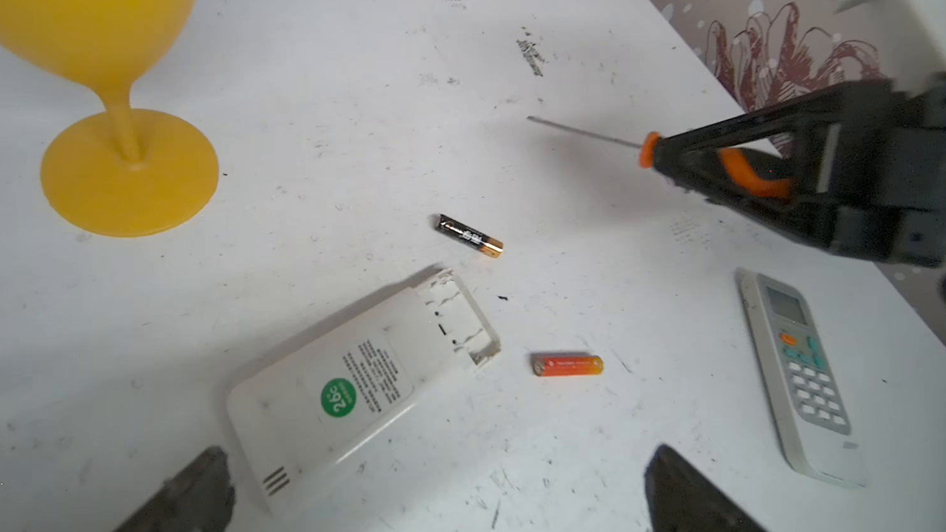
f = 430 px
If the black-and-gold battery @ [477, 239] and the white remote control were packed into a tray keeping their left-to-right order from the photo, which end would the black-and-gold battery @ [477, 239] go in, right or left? left
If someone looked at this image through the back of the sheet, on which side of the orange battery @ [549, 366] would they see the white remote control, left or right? left
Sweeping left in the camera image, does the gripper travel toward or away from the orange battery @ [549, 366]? away from
